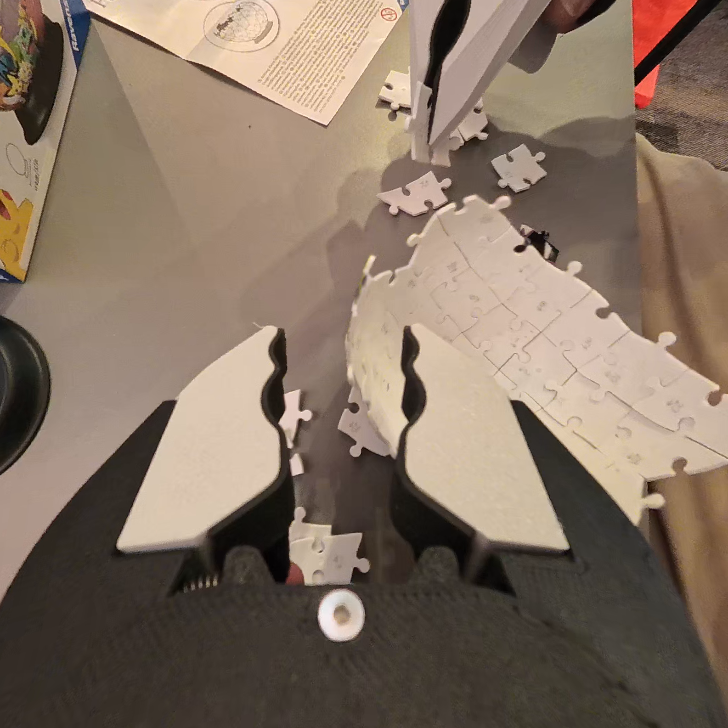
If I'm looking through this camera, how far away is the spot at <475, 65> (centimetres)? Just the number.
14.1
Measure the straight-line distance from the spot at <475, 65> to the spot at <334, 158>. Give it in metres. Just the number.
0.107
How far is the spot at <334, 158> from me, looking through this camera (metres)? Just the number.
0.227
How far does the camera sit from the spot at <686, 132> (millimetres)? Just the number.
1259
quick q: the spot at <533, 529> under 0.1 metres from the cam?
Yes.
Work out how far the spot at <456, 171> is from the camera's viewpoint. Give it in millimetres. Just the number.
236
